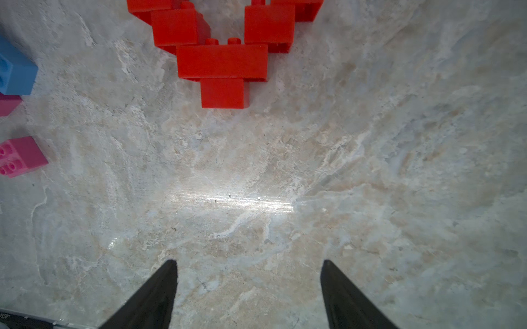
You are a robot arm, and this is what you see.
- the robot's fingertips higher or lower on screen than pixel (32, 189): lower
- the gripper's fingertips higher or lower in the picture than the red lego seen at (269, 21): lower
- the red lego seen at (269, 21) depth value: 12.0 cm
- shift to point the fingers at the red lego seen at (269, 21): 1.0 cm right / 11.2 cm up
